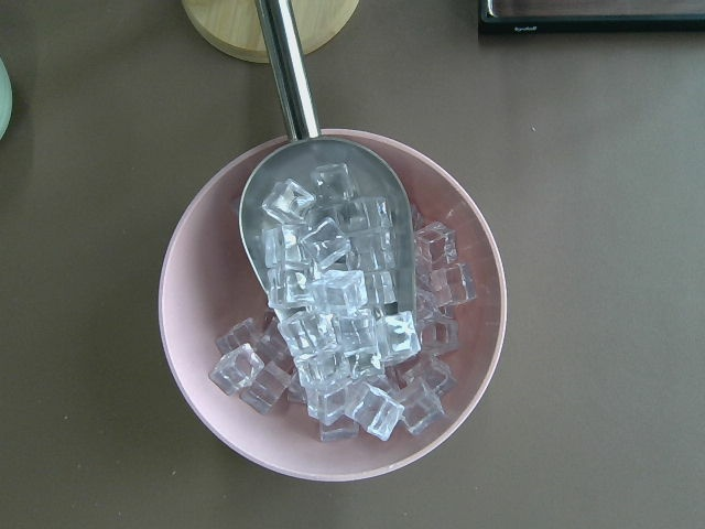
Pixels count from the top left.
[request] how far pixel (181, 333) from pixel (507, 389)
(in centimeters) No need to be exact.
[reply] Around 23 centimetres.
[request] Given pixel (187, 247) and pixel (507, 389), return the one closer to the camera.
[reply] That would be pixel (187, 247).
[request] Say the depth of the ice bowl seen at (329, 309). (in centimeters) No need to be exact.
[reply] Estimated at 29 centimetres.
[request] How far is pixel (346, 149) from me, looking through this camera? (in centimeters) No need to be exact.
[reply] About 29 centimetres from the camera.
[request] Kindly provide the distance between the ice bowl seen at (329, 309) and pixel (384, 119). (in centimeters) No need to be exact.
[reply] About 17 centimetres, straight-line.
